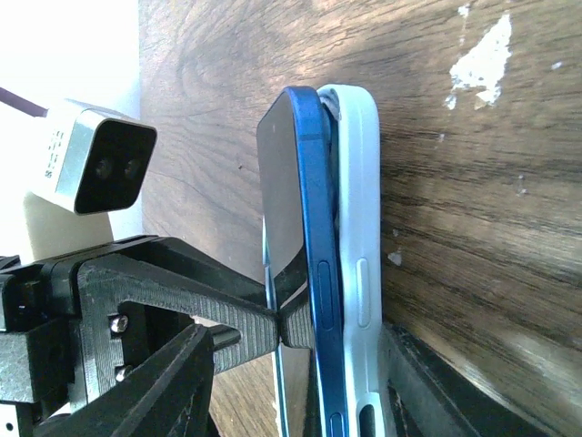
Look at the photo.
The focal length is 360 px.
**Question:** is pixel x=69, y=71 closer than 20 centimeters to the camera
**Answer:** nope

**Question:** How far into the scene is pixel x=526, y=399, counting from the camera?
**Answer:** Looks like 8.1 centimeters.

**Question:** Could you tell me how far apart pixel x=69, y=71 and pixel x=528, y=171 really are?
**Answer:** Best guess: 58.7 centimeters.

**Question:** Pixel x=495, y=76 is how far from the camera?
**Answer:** Roughly 8.3 centimeters.

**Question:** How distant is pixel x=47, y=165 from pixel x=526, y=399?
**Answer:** It's about 17.1 centimeters.

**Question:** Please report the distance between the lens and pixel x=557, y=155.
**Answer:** 7.3 centimeters from the camera.

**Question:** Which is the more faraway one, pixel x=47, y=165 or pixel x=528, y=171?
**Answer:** The farther one is pixel x=47, y=165.

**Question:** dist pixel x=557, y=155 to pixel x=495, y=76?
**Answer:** Straight line: 2.4 centimeters.

